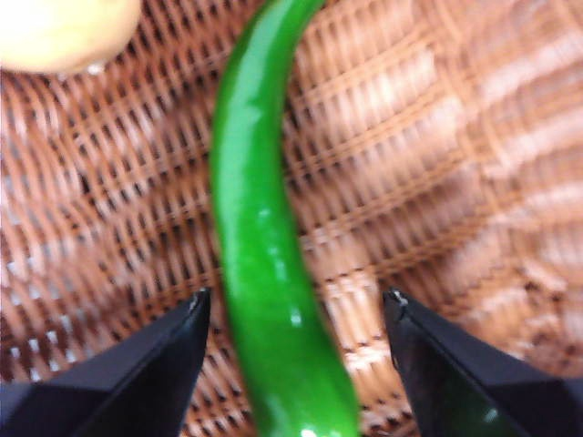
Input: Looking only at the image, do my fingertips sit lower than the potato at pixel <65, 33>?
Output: Yes
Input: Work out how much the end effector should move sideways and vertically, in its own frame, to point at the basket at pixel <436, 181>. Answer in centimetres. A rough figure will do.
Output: Right by 5 centimetres, up by 3 centimetres
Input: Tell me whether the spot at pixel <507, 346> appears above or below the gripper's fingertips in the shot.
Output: Below
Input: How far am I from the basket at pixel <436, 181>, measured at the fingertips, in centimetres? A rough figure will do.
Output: 6 centimetres
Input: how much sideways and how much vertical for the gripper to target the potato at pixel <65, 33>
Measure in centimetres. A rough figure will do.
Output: Left by 6 centimetres, up by 8 centimetres
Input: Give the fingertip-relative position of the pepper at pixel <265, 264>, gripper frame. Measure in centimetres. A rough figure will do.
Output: Left by 1 centimetre, up by 2 centimetres, back by 1 centimetre
